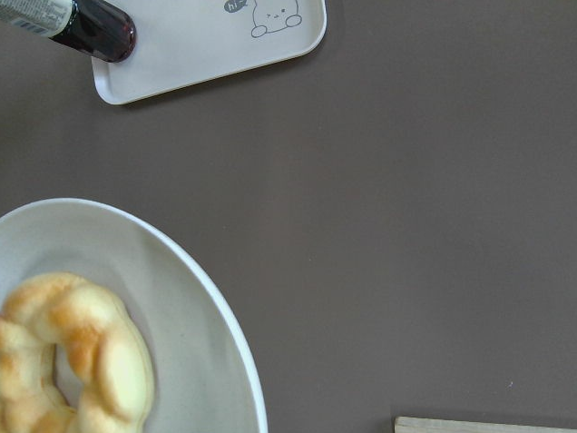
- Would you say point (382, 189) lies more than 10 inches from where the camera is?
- yes
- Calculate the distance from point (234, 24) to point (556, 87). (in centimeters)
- Looks like 33.5 centimeters.
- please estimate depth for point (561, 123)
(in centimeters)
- 37.5 centimeters from the camera.
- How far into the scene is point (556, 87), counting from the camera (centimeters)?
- About 37.5 centimeters.
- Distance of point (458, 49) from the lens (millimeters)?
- 401 millimeters or so.
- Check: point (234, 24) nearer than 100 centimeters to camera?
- yes
